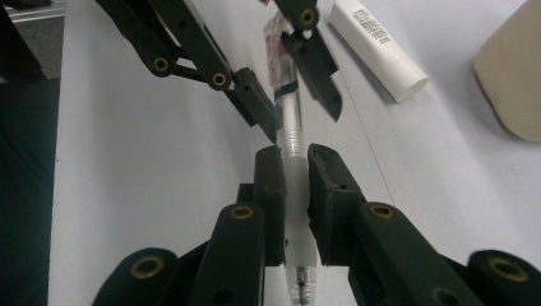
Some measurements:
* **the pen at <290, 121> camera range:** 9.1 cm
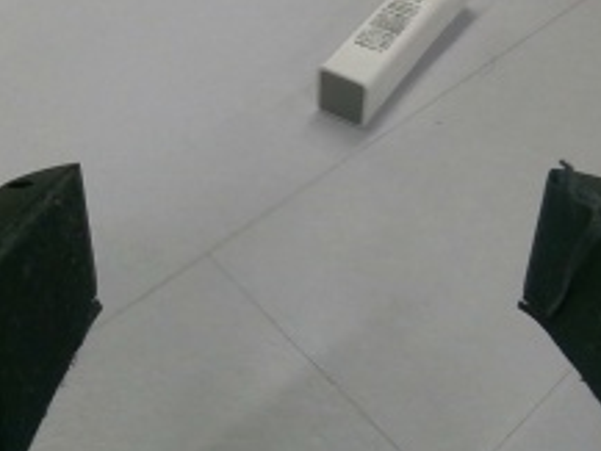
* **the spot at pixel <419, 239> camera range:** 18.4 cm
